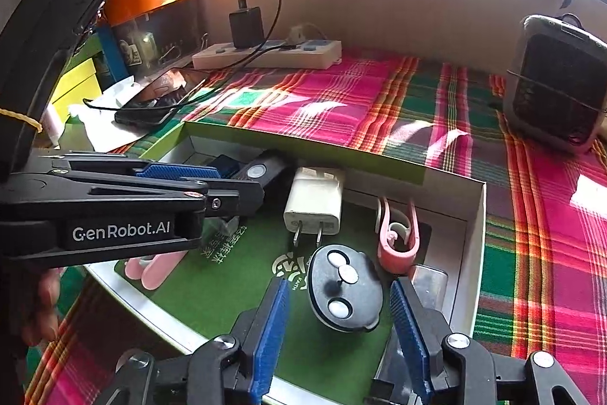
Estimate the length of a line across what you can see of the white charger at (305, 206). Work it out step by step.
Real size ≈ 3.3 cm
Endpoints: (285, 205), (341, 209)
Size in pixels = √((341 − 285)² + (209 − 205)²) = 56 px
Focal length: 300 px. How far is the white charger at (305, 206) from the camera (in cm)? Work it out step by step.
Distance = focal length × real size ÷ size in pixels = 300 × 3.3 ÷ 56 = 17.7 cm
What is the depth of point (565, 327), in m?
0.128
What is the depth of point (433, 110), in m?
0.296
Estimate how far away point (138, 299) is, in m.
0.147
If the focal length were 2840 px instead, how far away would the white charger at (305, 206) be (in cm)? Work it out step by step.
Distance = focal length × real size ÷ size in pixels = 2840 × 3.3 ÷ 56 = 167.4 cm
